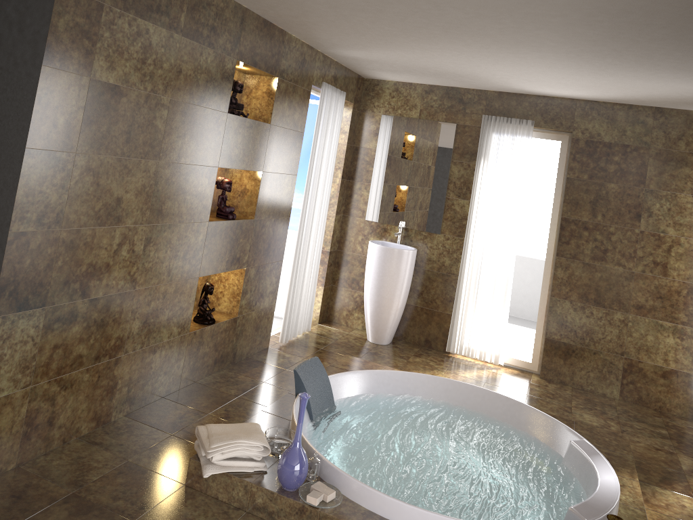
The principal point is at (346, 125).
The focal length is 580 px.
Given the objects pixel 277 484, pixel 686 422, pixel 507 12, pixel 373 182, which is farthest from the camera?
pixel 373 182

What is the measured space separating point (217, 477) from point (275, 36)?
2.78 m

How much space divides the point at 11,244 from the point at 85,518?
115 centimetres

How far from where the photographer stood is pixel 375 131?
19.6 ft

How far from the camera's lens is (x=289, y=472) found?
2.54m

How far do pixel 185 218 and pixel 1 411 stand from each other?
4.36 feet

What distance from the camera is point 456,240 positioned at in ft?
18.2

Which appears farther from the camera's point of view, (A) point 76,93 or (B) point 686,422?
(B) point 686,422

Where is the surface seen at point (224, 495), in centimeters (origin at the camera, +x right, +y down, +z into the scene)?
(-55, 166, 262)

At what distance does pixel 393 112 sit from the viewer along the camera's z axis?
5921 mm

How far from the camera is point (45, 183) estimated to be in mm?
2588

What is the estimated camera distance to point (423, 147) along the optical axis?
575 cm

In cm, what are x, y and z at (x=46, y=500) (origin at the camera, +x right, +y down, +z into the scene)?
(-125, 156, 243)

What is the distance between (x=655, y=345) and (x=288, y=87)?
3.70m

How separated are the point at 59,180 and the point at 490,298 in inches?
157

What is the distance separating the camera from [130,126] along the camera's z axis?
3.03 m

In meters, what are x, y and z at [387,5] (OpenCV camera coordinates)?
(0.23, -0.68, 3.32)

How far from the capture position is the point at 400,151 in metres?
5.84

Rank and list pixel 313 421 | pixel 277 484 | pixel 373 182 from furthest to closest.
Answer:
pixel 373 182, pixel 313 421, pixel 277 484

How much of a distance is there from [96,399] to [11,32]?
1904 mm

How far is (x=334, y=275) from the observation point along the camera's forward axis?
5935 mm

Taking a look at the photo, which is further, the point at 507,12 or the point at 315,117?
the point at 315,117

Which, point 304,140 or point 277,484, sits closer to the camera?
point 277,484
